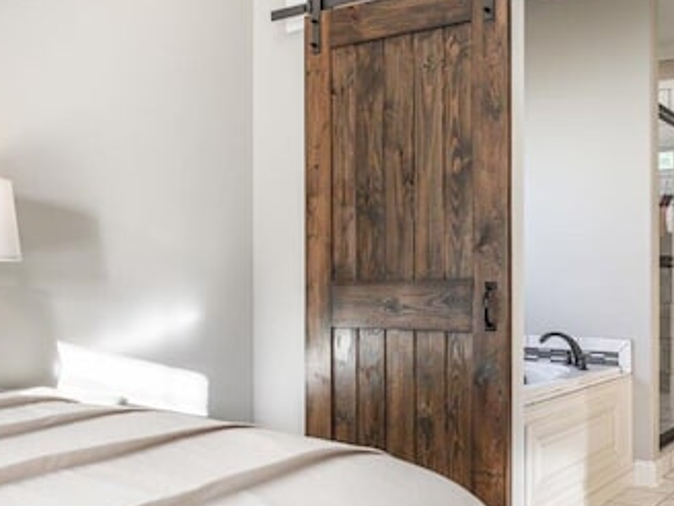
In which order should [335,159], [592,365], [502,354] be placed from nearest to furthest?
[502,354] → [335,159] → [592,365]

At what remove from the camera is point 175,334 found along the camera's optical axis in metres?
3.20

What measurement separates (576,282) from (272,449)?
3519 millimetres

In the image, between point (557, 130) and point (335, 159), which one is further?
point (557, 130)

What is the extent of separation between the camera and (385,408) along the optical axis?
9.74 feet

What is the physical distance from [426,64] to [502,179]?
1.77 ft

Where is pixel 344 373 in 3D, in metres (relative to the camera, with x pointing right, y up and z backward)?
(0.03, -0.47, -3.11)

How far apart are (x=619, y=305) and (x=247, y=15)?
2360 millimetres

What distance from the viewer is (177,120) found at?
324cm

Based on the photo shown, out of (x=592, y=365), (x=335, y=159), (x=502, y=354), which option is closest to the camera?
(x=502, y=354)

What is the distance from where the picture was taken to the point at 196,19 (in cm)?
333

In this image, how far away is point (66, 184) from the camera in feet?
9.32

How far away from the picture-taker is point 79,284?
2.87 m

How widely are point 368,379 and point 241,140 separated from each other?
3.90 ft

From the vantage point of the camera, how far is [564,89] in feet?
14.1

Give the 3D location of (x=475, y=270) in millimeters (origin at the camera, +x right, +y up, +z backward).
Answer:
(487, -61, -2731)

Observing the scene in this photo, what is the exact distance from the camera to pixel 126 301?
3025 mm

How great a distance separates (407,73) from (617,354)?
6.70 ft

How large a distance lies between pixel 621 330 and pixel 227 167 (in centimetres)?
222

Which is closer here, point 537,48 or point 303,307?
point 303,307

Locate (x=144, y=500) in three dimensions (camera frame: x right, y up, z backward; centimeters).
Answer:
(-19, -25, -82)

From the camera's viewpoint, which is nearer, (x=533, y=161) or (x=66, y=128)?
(x=66, y=128)

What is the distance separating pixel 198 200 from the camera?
3297 mm
